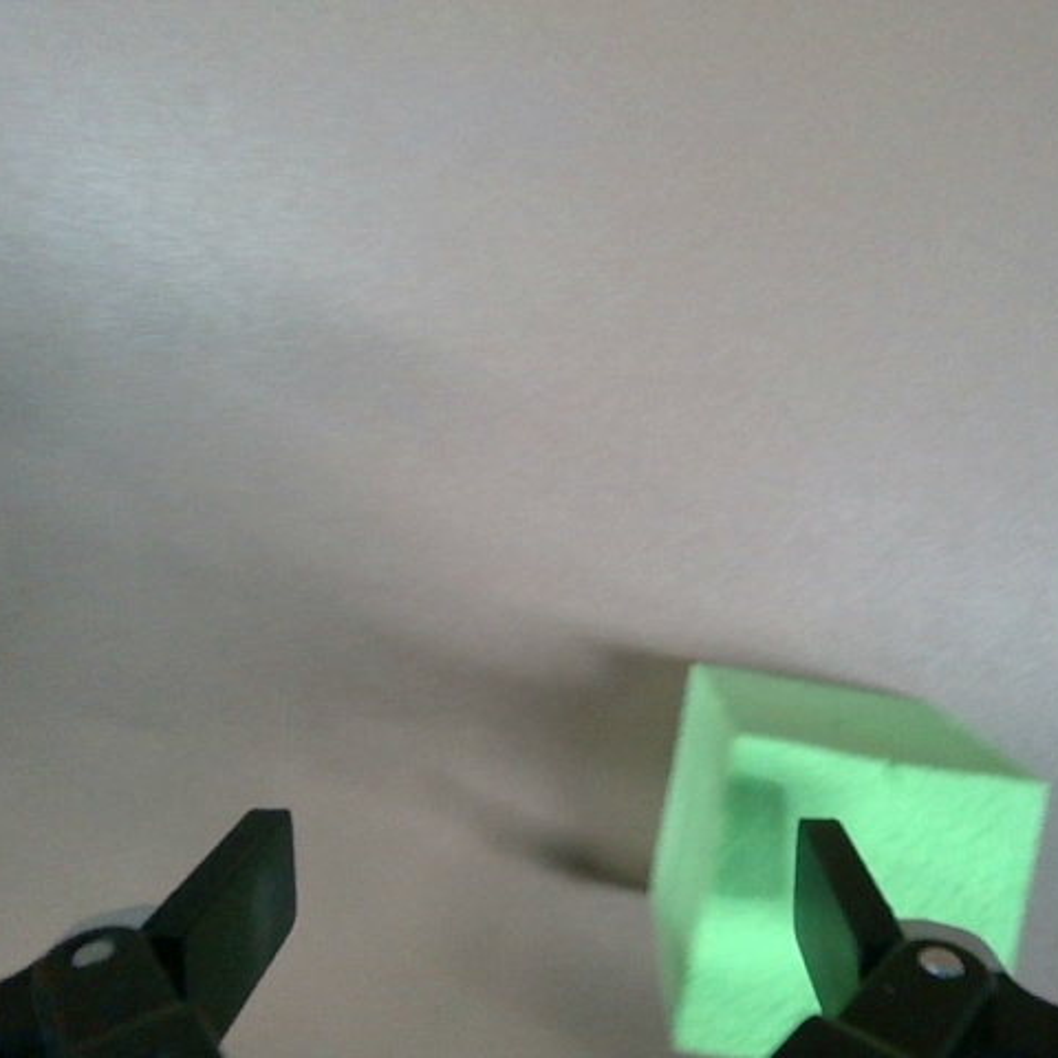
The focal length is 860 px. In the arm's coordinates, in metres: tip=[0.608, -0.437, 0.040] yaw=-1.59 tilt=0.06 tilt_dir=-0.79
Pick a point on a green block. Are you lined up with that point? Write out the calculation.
Green block: pixel (937, 810)
Spot straight below the gripper: (550, 783)
Error right in the picture ≈ 0.070 m
Error up in the picture ≈ 0.013 m, after correcting for the viewing angle (in raw pixels, the point is below the landing spot)
Picture right, in the arm's axes = (cos(yaw), sin(yaw)) = (cos(-1.59), sin(-1.59)) = (-0.019, -1.000)
Picture up, in the arm's axes = (-sin(yaw), cos(yaw)) = (1.000, -0.019)
Move = error right · picture right + error up · picture up = 0.070 · (-0.019, -1.000) + 0.013 · (1.000, -0.019) = (0.012, -0.070) m
Goal = tip + move = (0.608, -0.437) + (0.012, -0.070) = (0.620, -0.507) m
Distance to move = √(0.012² + (-0.070)²) = 0.071 m
Lined up (within 0.02 m)? 0.071 ≥ 0.02, so no
